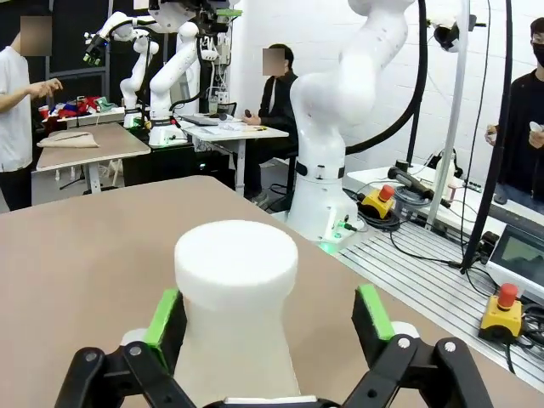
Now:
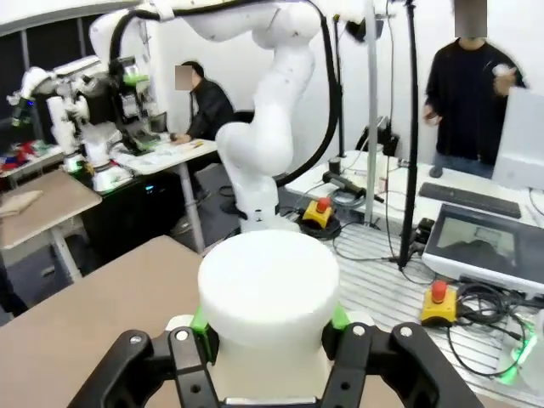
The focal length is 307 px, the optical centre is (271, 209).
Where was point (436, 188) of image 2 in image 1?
[502, 210]
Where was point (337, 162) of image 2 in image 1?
[405, 164]
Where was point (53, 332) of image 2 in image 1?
[48, 229]
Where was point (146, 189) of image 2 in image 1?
[198, 165]
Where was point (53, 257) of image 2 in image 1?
hidden
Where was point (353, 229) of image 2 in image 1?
[412, 228]
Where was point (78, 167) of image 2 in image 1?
[136, 123]
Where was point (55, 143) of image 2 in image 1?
[119, 103]
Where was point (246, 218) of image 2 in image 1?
[305, 174]
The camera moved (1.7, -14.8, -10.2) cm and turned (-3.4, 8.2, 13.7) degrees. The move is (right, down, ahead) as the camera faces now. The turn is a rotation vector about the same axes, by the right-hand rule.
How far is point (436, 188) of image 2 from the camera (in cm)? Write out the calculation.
In image 1: (502, 210)
Lens distortion: too large to triangulate
Depth by eye: about 109.3 cm
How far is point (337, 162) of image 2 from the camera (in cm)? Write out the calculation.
In image 1: (405, 164)
Lens distortion: too large to triangulate
Depth by eye: about 126.1 cm
